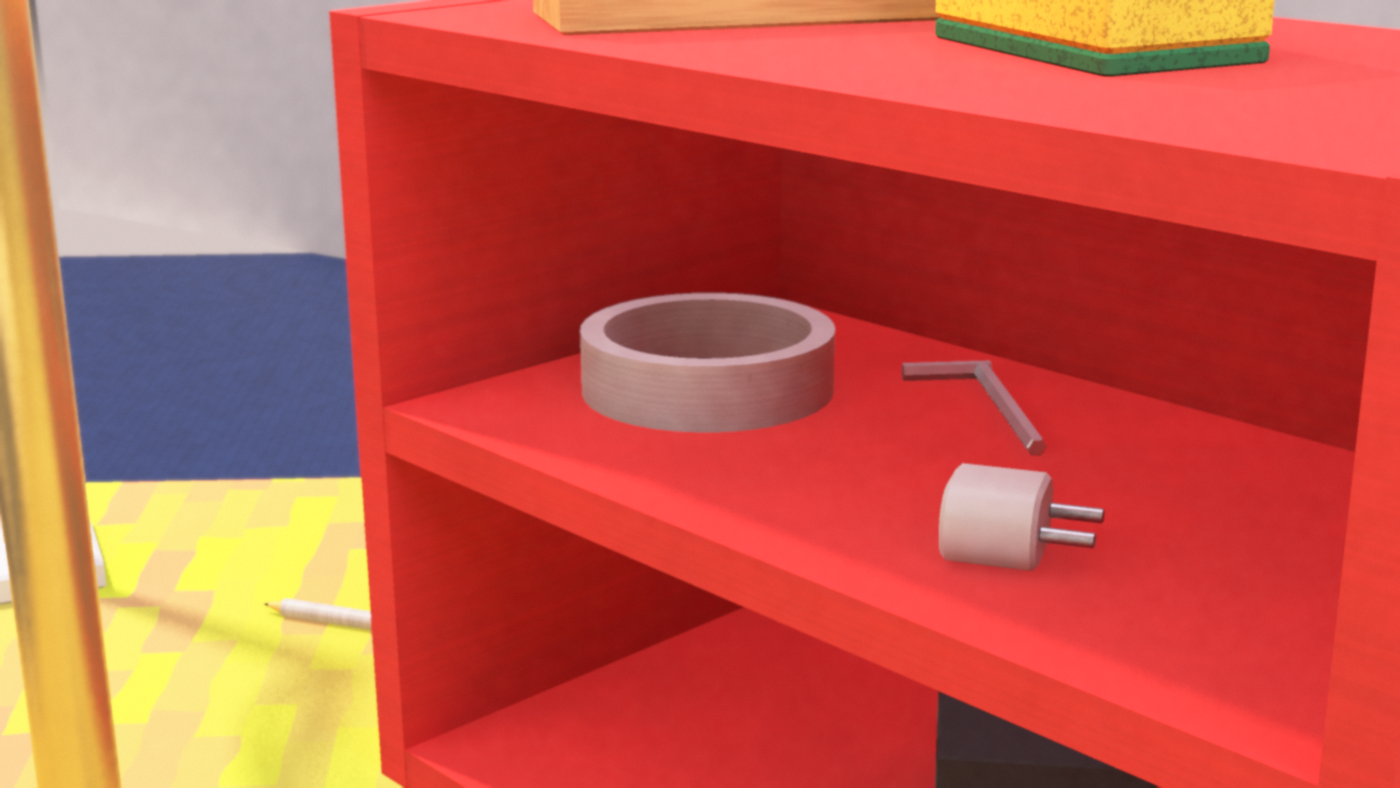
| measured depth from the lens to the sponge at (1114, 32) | 49.6 centimeters |
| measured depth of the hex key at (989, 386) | 67.8 centimeters |
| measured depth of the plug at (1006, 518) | 52.5 centimeters |
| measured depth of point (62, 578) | 54.8 centimeters |
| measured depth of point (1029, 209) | 70.0 centimeters |
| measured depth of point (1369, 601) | 40.2 centimeters |
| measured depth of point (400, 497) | 68.9 centimeters |
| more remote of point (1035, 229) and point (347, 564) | point (347, 564) |
